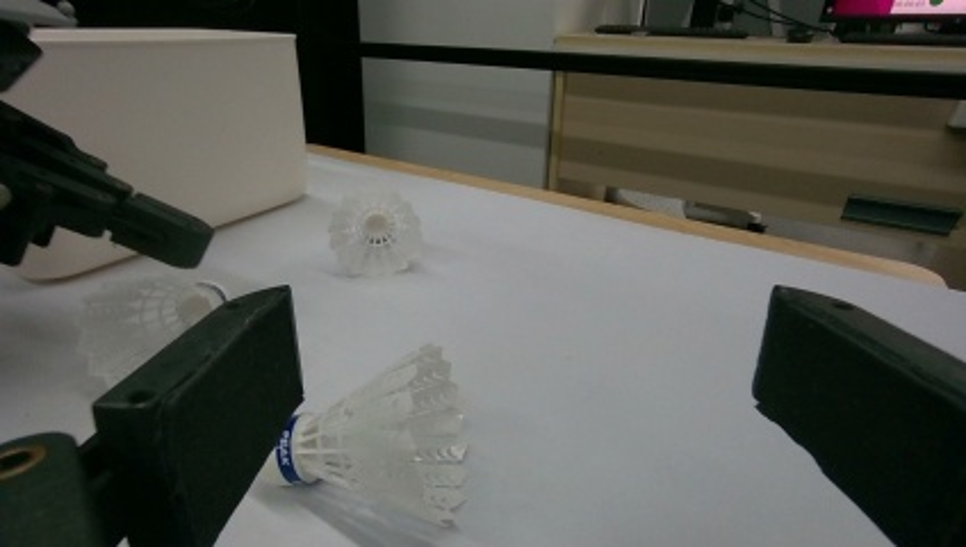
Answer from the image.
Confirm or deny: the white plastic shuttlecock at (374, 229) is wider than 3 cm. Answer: Yes.
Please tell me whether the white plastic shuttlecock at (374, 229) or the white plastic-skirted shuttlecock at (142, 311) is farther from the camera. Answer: The white plastic shuttlecock.
